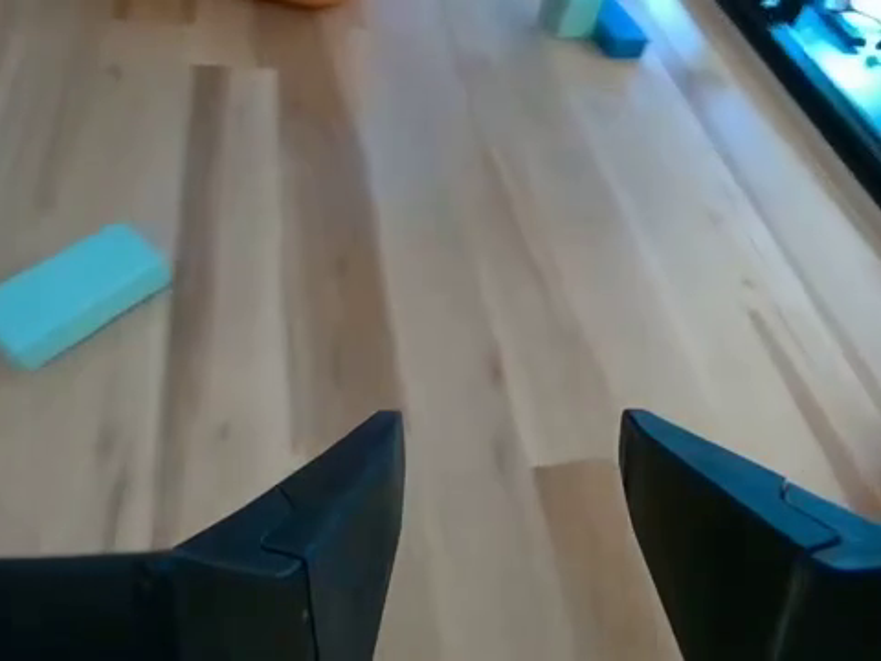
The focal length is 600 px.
Would the hand remain short of the blue bar block at (621, 37) following a 10 in forward move along its axis? True or false?
True
Would the hand remain short of the light blue block at (70, 294) following a 10 in forward move along its axis? True or false?
False
In the wrist cam, what up/down offset separates the end effector's pointing axis from the blue bar block at (621, 37)? Round it.
Up by 4 in
